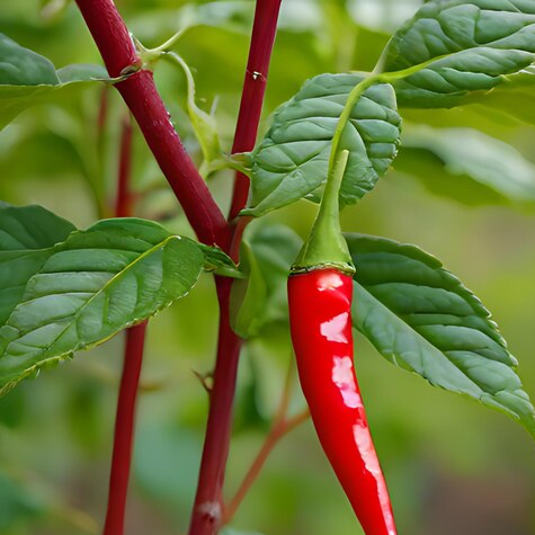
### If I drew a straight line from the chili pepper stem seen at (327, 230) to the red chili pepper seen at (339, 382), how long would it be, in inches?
Straight line: 1.2 in.

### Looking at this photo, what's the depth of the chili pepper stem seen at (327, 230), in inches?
The chili pepper stem seen at (327, 230) sits about 11.1 in away.

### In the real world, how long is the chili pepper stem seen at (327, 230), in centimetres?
Roughly 2.3 cm.

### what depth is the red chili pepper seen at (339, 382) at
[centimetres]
Approximately 28.9 cm.

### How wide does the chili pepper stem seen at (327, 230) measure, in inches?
0.2 in wide.

